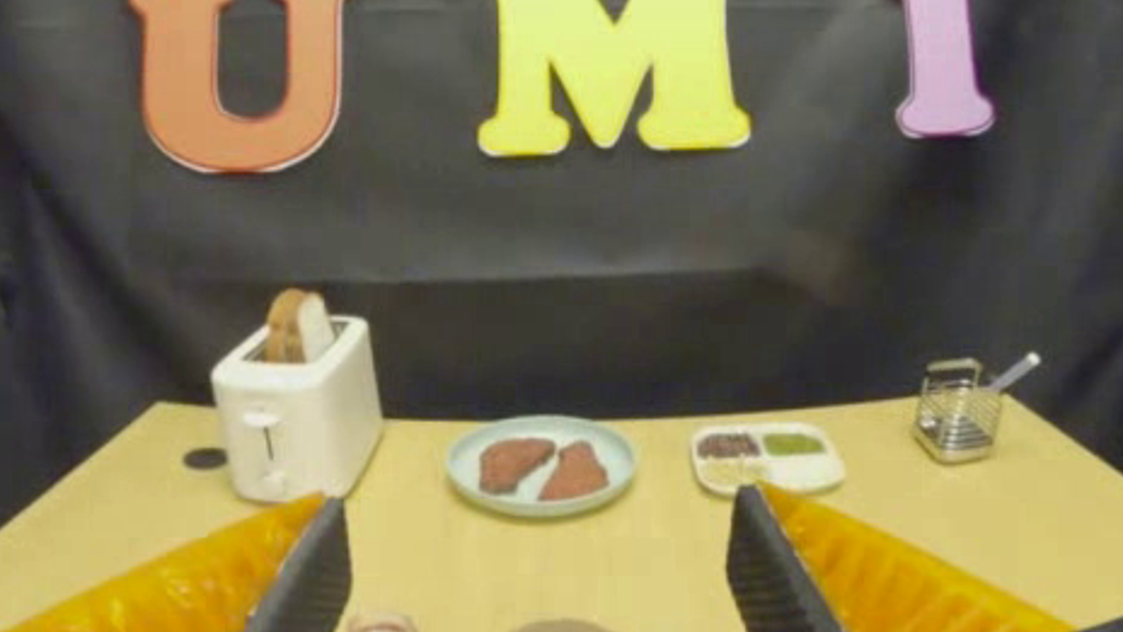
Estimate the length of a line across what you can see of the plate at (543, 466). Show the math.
True size ~ 19.4 cm
Opposite edges: (446, 468), (635, 468)
Size in pixels = 635 - 446 = 189 px
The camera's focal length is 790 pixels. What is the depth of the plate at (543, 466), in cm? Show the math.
Depth = focal length * true size / size in pixels = 790 * 19.4 / 189 = 81.1 cm
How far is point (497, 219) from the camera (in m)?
0.976
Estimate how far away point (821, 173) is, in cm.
97.8
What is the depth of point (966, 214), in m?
0.988
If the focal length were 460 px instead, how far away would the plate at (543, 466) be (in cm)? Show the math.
Depth = focal length * true size / size in pixels = 460 * 19.4 / 189 = 47.2 cm
